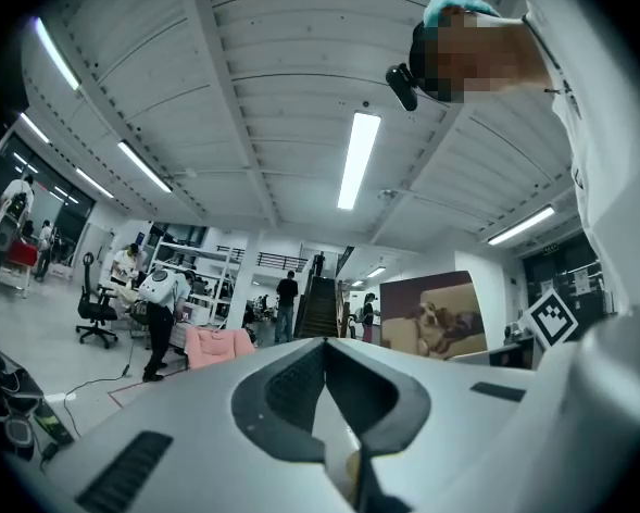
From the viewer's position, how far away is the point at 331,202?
2.58m

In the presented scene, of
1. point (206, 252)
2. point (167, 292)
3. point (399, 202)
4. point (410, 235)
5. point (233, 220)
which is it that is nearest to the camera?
point (167, 292)

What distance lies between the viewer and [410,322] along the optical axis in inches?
9.30

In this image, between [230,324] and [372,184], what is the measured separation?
327.2 centimetres

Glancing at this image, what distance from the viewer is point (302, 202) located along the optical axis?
268.0 cm

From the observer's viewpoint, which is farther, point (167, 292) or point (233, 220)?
point (233, 220)

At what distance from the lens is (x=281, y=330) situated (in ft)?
12.21

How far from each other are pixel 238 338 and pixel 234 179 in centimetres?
227.4

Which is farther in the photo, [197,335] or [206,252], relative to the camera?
[206,252]

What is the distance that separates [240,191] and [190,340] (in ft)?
7.98

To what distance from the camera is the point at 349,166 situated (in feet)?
4.53

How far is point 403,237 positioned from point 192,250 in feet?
13.88

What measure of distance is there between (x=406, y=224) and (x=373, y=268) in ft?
6.05

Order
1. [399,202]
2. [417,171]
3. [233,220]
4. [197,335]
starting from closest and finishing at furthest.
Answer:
[197,335] < [417,171] < [399,202] < [233,220]

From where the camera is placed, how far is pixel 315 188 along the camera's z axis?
231.1 centimetres

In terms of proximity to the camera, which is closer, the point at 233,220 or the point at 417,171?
the point at 417,171

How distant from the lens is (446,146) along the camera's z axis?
1.12 meters

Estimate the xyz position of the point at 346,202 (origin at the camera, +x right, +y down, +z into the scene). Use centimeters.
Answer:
(30.8, -63.7, 187.1)

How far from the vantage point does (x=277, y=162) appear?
1900 millimetres

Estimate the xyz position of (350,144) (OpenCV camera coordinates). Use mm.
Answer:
(248, -911, 1165)

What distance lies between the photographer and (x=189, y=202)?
9.201 ft

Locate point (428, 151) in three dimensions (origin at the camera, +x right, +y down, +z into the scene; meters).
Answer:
(1.093, -1.057, 1.311)

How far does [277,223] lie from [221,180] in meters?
1.34
